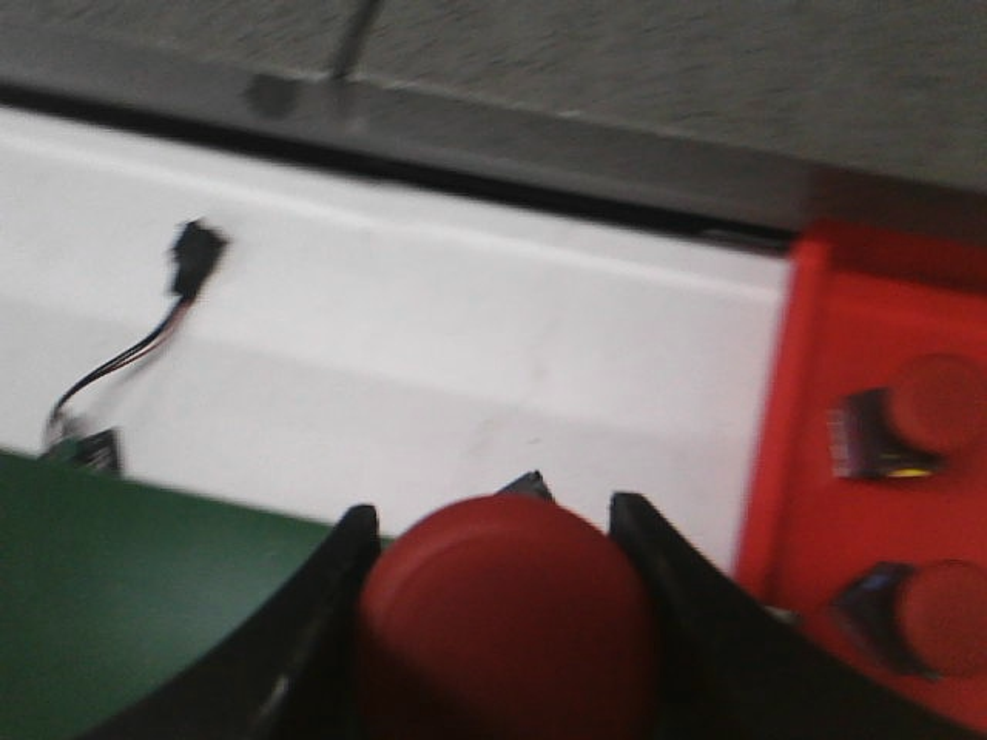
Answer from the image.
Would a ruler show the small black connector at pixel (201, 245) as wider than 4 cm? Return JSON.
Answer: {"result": false}
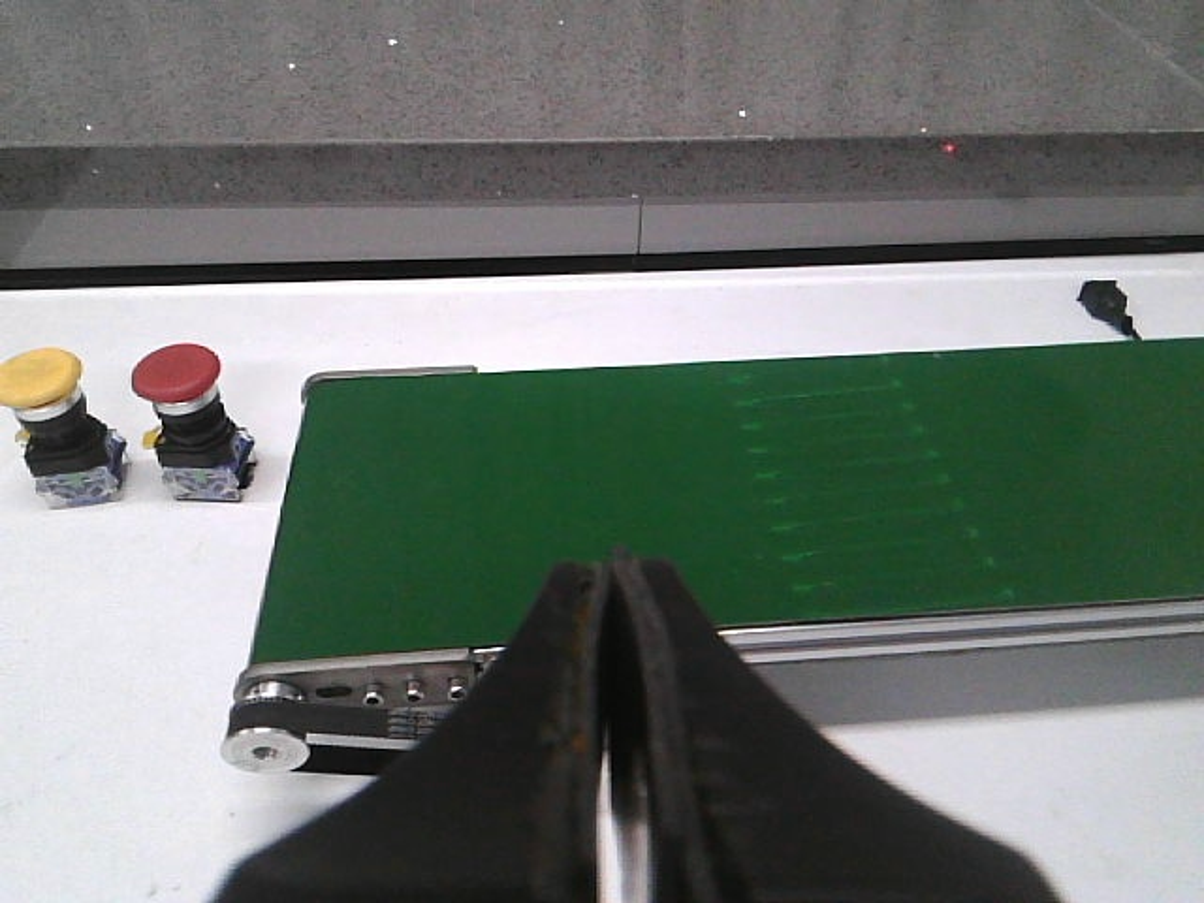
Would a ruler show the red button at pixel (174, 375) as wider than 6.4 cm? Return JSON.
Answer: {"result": false}
